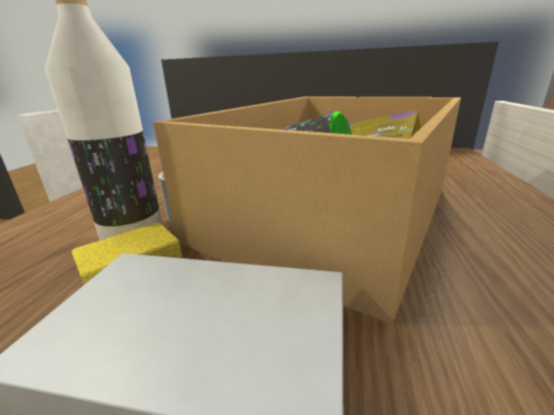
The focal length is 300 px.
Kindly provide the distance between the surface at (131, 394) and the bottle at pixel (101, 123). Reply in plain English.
295 millimeters or so.
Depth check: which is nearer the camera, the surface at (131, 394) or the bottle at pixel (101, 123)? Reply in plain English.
Closer: the surface at (131, 394)
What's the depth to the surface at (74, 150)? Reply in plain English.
Depth: 361 millimeters.
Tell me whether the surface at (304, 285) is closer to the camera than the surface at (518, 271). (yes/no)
Yes.
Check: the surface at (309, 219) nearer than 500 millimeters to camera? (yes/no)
Yes.
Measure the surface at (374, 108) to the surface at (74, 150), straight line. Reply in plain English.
Best guess: 508 millimeters.
